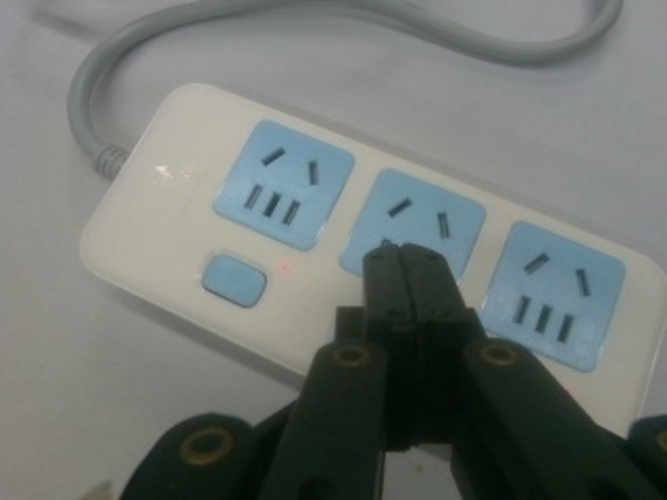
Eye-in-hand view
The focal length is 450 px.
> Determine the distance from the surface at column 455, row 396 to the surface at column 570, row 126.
13.3 centimeters
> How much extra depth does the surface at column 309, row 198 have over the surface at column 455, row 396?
5.8 centimeters
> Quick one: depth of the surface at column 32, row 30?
19.4 centimeters
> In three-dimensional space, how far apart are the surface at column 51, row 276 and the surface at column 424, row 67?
15.9 centimeters
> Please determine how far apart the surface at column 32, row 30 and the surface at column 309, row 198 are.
15.3 centimeters
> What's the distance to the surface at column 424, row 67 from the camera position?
17.6 centimeters
